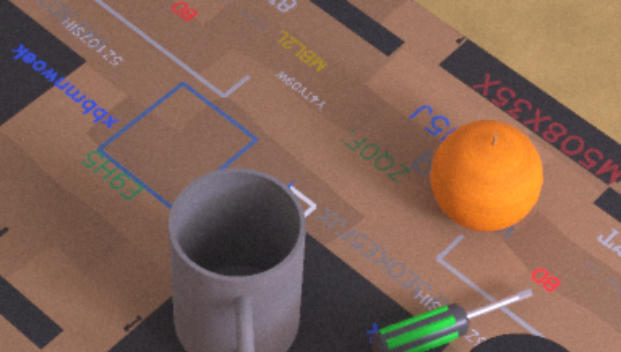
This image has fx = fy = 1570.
Distance from camera: which is greater, the mug at (237, 244) or the spot at (518, 62)? Tell me briefly. -> The spot at (518, 62), I'd say.
Order the spot at (505, 193) and the spot at (608, 77) by distance to the camera: which is closest? Tell me briefly. -> That would be the spot at (505, 193).
What distance separates the screwdriver at (430, 330) from the camera? (Unit: centimeters) Tell me briefly. -> It's roughly 96.1 cm from the lens.
Tell me the distance between the camera and the spot at (222, 247). (Unit: centimeters) Tell me briefly. -> 98.4 cm or so.
How much distance separates the camera from the spot at (271, 106)? (Unit: centimeters) Tell me briefly. -> Around 108.6 cm.
